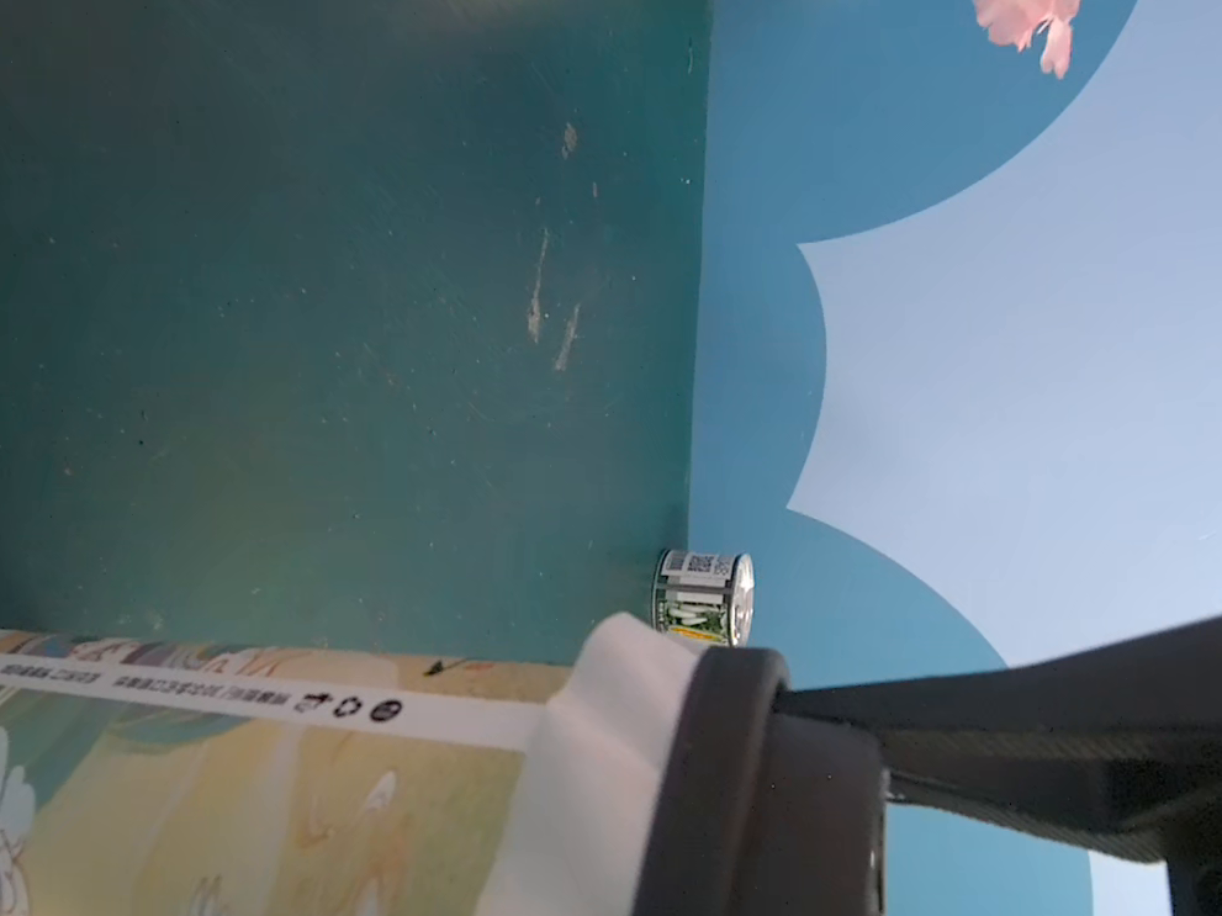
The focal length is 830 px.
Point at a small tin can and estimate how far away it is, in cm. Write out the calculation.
Pixel: (701, 598)
Opposite edges: (652, 594), (753, 601)
Size in the image = sqrt((753 - 652)^2 + (601 - 594)^2) = 101 px
Actual size ≈ 7.0 cm
Distance from the camera = focal length * actual size / size in the image = 830 * 7.0 / 101 = 57.5 cm
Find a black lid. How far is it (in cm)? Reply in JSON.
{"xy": [725, 906], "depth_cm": 8.0}
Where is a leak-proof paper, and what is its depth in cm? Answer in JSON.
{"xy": [571, 906], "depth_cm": 8.2}
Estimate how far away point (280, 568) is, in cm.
26.3
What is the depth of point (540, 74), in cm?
38.7
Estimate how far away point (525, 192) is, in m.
0.384
